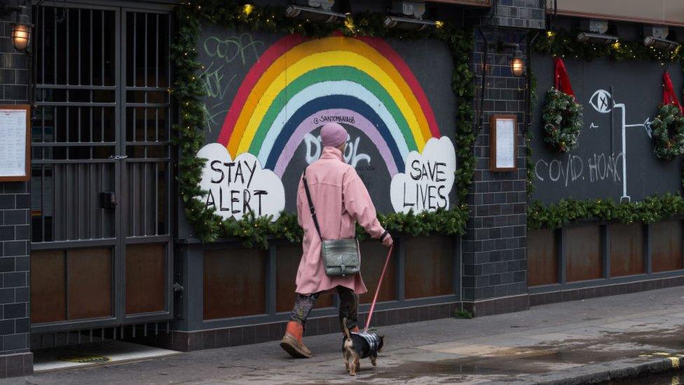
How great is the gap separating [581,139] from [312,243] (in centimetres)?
599

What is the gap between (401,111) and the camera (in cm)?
1319

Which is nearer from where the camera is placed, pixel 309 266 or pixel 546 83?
pixel 309 266

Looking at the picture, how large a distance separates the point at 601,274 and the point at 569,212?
1.29m

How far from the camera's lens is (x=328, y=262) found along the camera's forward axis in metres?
10.5

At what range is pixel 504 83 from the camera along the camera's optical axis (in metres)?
14.2

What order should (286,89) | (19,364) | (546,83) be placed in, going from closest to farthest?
(19,364) → (286,89) → (546,83)

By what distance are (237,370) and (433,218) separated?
3.80m

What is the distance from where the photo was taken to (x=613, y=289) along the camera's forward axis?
1608cm

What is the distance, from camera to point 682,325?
13.0 m

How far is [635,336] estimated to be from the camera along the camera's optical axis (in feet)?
40.1

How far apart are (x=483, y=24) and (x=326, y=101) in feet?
8.07

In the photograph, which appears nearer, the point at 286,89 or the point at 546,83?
the point at 286,89

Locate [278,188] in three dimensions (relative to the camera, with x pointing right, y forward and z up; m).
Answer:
(-0.61, 11.98, 0.04)

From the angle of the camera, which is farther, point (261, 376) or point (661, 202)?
point (661, 202)

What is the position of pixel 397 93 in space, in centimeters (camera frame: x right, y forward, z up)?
(58, 1313, 104)

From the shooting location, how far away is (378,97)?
12.9 metres

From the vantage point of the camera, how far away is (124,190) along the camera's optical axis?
11.0 meters

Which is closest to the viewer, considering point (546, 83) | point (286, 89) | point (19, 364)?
point (19, 364)

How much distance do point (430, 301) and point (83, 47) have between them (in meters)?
5.03

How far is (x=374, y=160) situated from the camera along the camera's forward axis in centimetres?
1291

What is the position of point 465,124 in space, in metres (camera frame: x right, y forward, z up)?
(1.37, 13.81, 0.76)

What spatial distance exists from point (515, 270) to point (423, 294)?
1.38 metres
